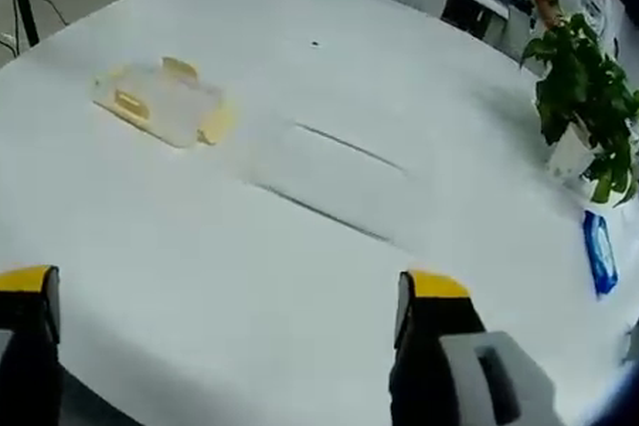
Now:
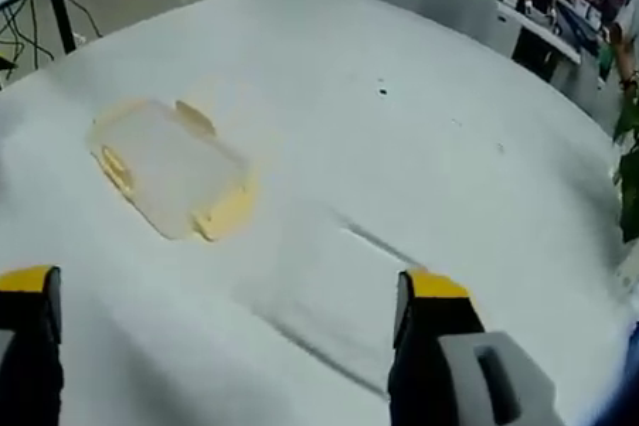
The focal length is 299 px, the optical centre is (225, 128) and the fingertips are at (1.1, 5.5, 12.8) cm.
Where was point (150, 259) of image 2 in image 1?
[170, 163]
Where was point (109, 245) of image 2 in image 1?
[135, 161]
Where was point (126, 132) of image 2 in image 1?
[130, 82]
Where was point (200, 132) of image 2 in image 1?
[183, 78]
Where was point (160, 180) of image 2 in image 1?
[167, 109]
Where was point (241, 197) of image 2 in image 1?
[221, 114]
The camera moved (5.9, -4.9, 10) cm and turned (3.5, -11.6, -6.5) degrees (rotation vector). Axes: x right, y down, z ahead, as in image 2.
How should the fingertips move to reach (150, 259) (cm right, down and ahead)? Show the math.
In image 1: (170, 163)
Lens distortion: too large to triangulate
Estimated depth ≈ 21.2 cm
Right of the camera ≈ -5.8 cm
Down from the camera ≈ 10.3 cm
Offset = (right, down, depth) - fingertips = (-5.8, 10.3, 21.2) - (1.1, 5.5, 12.8) = (-6.9, 4.8, 8.4) cm
Between the fingers? no
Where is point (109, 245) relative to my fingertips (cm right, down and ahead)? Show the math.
In image 1: (135, 161)
Lens distortion: too large to triangulate
Estimated depth ≈ 21.9 cm
Right of the camera ≈ -9.5 cm
Down from the camera ≈ 9.7 cm
Offset = (right, down, depth) - fingertips = (-9.5, 9.7, 21.9) - (1.1, 5.5, 12.8) = (-10.6, 4.2, 9.1) cm
Between the fingers? no
